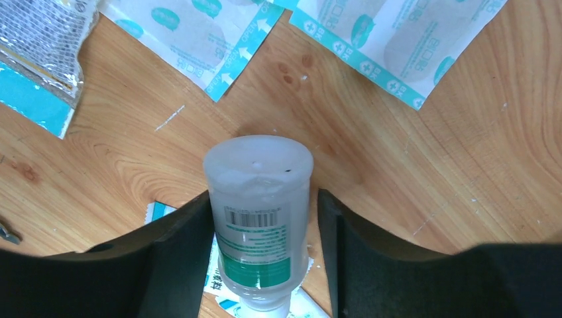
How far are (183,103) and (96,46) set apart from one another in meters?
0.04

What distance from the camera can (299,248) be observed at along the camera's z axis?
119 mm

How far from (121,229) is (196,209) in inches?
4.07

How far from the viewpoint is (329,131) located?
0.13m

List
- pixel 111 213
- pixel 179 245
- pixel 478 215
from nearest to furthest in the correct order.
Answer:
pixel 179 245 → pixel 478 215 → pixel 111 213

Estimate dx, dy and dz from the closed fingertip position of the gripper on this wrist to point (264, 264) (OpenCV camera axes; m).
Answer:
(0.000, 0.023, -0.036)

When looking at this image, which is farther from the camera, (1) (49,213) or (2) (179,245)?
(1) (49,213)

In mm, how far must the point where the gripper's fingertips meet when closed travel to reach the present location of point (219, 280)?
78

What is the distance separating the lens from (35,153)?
162 millimetres

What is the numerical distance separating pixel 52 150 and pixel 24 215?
66mm

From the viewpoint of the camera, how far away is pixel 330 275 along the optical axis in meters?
0.11

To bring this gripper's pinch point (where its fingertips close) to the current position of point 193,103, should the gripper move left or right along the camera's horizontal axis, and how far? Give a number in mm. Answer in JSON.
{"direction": "left", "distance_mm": 35}

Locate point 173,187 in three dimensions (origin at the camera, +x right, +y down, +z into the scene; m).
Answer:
(-0.059, 0.017, 0.161)

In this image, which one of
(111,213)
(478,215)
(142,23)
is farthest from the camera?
(111,213)

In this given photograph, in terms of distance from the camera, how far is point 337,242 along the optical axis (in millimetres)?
93

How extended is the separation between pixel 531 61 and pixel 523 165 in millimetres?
48

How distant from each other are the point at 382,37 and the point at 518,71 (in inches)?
2.26

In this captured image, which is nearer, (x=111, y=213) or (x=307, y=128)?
(x=307, y=128)

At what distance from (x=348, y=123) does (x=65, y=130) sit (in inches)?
5.46

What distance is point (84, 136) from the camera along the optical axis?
0.499ft

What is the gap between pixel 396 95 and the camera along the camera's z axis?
0.12 meters

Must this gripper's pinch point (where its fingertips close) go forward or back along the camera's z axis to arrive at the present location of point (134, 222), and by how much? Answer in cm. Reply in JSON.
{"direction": "forward", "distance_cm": 2.9}

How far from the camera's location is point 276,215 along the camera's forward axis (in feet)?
0.34

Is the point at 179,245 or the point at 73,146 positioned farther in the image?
the point at 73,146

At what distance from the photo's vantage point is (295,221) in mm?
111

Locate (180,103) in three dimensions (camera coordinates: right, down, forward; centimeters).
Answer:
(-4.7, -2.6, 13.7)

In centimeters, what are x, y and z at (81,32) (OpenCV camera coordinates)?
(-8.1, -5.2, 11.7)
